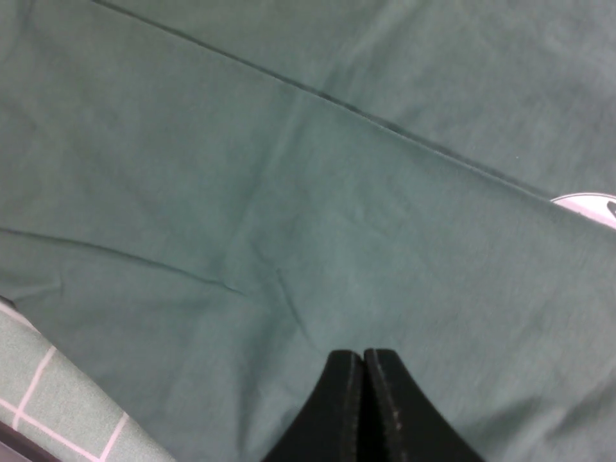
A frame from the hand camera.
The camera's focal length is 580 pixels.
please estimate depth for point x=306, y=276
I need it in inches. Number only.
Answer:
10.8
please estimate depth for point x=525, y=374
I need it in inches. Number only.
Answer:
10.2
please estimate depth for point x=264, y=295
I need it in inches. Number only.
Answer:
10.9
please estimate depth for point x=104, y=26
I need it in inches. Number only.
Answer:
11.8
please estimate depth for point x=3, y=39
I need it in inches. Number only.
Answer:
12.1
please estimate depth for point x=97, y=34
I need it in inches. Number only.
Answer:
11.8
